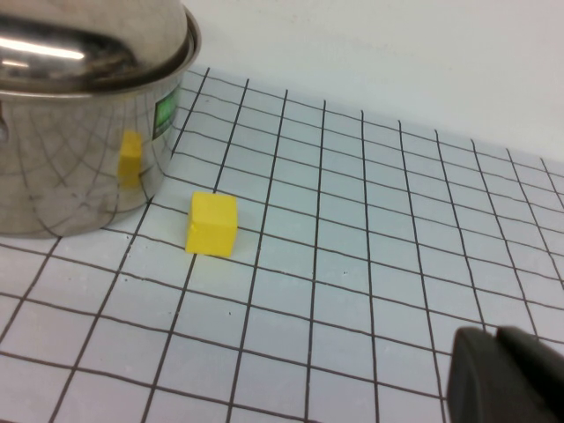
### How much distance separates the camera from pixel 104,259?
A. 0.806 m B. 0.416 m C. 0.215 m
B

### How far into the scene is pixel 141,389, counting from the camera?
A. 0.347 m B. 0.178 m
A

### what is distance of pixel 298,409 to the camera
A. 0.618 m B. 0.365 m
B

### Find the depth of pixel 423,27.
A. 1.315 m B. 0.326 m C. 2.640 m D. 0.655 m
D

